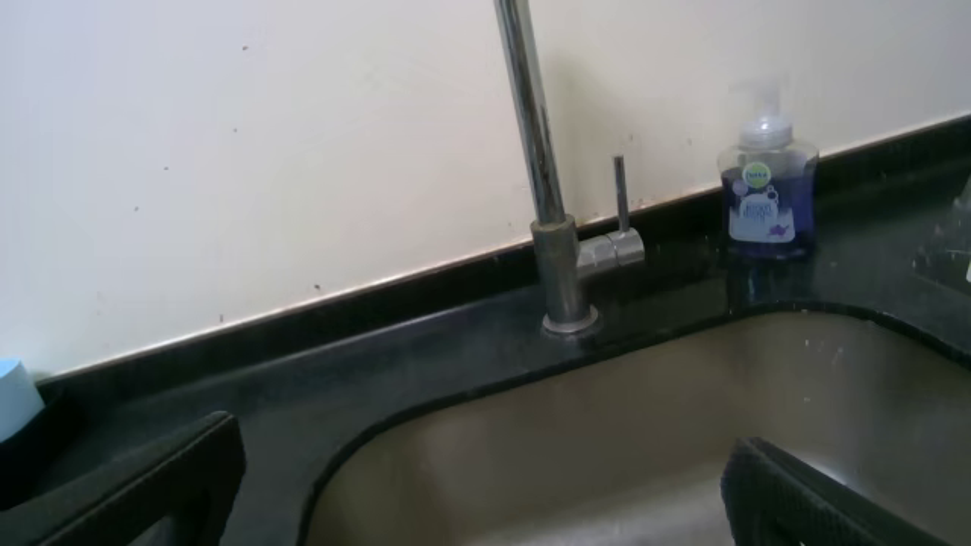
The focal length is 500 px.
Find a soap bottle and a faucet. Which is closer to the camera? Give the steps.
Soap bottle: pixel (766, 166), depth ~ 46.9 cm
Faucet: pixel (571, 260), depth ~ 42.1 cm
Compare the depths: 42.1 < 46.9
Closer to the camera: faucet
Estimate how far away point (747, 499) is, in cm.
9.0
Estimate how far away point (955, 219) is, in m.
0.435
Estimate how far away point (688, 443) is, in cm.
43.1
